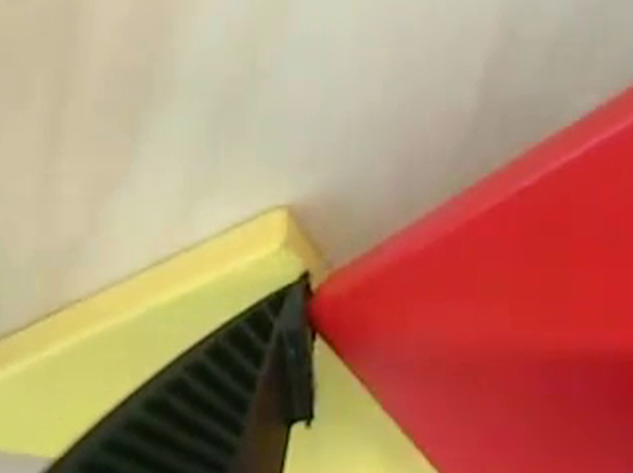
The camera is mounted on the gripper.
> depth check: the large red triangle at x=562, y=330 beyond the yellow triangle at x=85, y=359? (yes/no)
No
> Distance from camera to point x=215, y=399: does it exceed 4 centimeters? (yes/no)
Yes
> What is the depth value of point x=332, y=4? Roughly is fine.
It's 11 centimeters away.
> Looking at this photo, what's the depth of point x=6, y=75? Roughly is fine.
About 11 centimeters from the camera.
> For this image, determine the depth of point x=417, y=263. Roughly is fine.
Close to 11 centimeters.
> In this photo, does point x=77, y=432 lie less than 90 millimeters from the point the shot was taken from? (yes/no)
No
